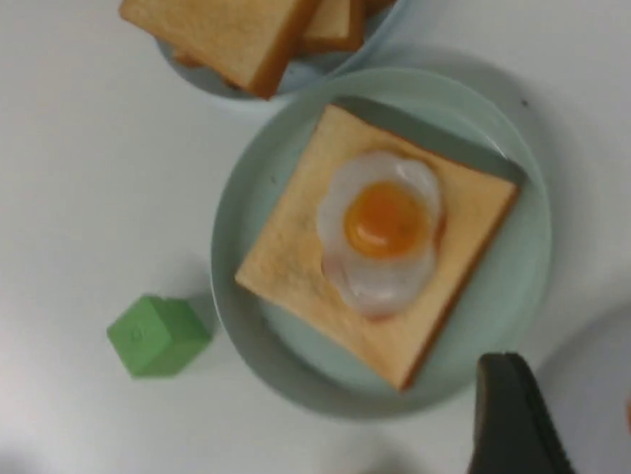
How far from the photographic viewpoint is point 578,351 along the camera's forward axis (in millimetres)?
275

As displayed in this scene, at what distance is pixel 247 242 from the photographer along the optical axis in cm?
37.4

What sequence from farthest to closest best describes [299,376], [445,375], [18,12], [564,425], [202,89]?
[18,12] → [202,89] → [299,376] → [445,375] → [564,425]

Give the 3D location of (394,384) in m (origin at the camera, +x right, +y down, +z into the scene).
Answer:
(0.038, 0.070, 0.307)

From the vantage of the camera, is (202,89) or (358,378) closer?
(358,378)

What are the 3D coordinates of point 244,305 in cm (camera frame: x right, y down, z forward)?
(-3.9, 3.8, 36.6)

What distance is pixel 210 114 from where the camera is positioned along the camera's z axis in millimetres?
410

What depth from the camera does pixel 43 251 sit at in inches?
18.16

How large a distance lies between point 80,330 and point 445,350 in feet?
0.804

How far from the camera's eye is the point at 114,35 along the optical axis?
1.514 feet

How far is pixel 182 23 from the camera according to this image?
36.3 centimetres

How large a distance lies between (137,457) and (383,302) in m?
0.189

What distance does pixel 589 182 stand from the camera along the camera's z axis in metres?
0.297

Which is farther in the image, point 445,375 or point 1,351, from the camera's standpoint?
point 1,351

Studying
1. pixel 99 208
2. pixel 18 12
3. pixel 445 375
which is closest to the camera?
pixel 445 375

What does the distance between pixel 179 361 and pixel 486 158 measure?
20.5 cm

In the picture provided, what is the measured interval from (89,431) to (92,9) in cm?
28.9

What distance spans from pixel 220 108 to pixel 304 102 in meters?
0.071

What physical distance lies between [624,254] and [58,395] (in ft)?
1.153

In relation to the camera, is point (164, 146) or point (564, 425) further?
point (164, 146)

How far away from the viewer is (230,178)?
367mm

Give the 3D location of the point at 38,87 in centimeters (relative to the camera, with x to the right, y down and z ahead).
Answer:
(-20.1, -10.9, 49.2)

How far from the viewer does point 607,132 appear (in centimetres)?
29.6
